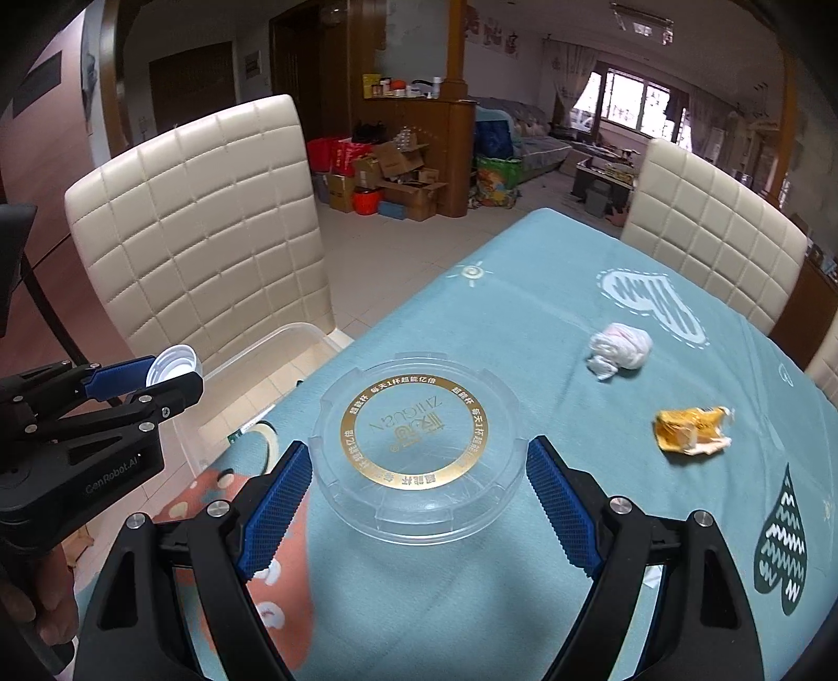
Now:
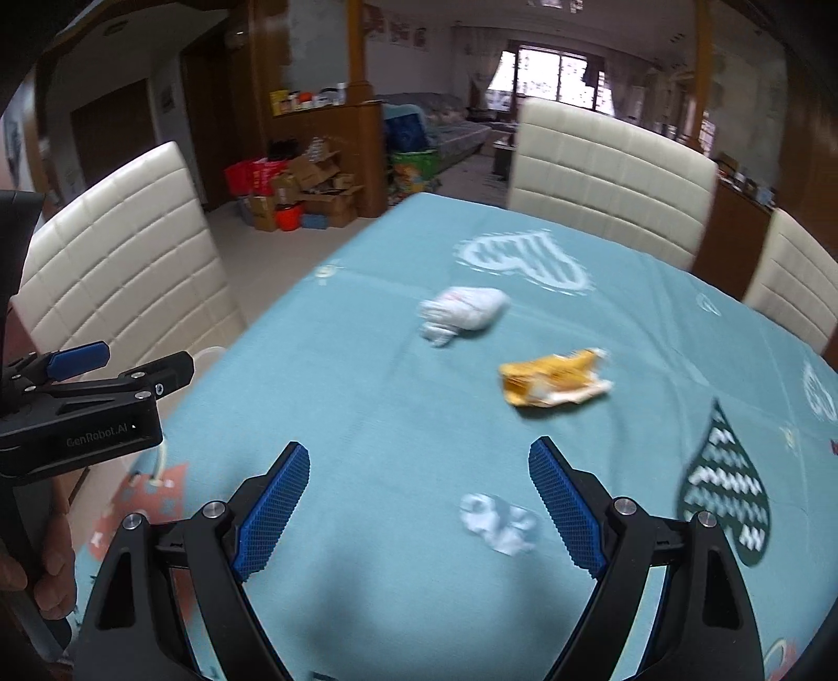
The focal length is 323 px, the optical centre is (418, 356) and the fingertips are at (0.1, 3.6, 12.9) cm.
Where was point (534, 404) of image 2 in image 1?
[684, 452]
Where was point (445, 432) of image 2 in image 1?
[612, 470]
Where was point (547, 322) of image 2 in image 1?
[679, 371]
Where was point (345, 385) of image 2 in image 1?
[517, 406]
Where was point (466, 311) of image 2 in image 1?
[630, 351]
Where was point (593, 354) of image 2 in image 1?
[723, 412]
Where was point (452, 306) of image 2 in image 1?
[621, 343]
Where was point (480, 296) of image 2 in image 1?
[639, 337]
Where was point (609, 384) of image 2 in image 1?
[729, 440]
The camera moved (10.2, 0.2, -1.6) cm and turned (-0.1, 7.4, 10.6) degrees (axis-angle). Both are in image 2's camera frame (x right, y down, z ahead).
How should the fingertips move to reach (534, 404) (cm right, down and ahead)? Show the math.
Same point in image 1: (684, 452)
Lens distortion: too large to triangulate
Depth by eye ~ 20.8 cm
Right of the camera ~ 7.9 cm
Down from the camera ~ 3.3 cm
Offset = (right, down, depth) - fingertips = (7.9, 3.3, 20.8) - (0.1, 3.6, 12.9) = (7.8, -0.3, 7.9) cm
Between the fingers? no
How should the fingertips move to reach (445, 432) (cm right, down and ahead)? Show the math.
Same point in image 1: (612, 470)
Lens distortion: too large to triangulate
Depth by eye ~ 21.4 cm
Right of the camera ~ 1.8 cm
Down from the camera ~ 5.2 cm
Offset = (right, down, depth) - fingertips = (1.8, 5.2, 21.4) - (0.1, 3.6, 12.9) = (1.7, 1.6, 8.5) cm
Between the fingers? no
